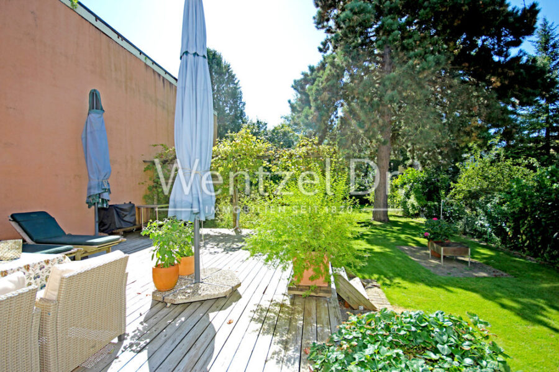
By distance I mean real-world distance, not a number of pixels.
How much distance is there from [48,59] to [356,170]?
986 centimetres

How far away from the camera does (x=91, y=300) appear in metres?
1.94

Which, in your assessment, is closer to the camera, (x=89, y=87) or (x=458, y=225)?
(x=89, y=87)

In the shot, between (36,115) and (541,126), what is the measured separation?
68.0ft

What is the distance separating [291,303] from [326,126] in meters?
9.57

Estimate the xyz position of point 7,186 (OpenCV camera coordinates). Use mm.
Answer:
(-4447, 10, 4516)

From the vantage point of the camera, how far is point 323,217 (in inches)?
117

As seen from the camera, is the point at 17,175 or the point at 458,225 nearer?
the point at 17,175

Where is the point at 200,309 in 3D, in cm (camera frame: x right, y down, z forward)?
(-79, 124, 276)

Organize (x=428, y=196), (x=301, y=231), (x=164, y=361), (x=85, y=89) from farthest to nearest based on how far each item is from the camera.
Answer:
(x=428, y=196) > (x=85, y=89) > (x=301, y=231) > (x=164, y=361)

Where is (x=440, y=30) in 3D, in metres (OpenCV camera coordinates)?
(5.39, -5.20, 9.23)

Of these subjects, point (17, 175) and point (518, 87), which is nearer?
point (17, 175)

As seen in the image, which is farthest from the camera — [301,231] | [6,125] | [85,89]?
[85,89]

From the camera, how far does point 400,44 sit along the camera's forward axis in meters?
9.07

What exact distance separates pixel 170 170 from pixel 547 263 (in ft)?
30.5

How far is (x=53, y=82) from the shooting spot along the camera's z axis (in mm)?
5324

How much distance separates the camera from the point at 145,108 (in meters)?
8.54

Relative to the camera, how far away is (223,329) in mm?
2398

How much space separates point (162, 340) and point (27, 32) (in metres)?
5.90

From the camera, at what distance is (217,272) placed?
3654 millimetres

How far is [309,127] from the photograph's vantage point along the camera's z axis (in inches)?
479

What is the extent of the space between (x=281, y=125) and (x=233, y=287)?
6.16m

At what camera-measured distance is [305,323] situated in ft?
8.30
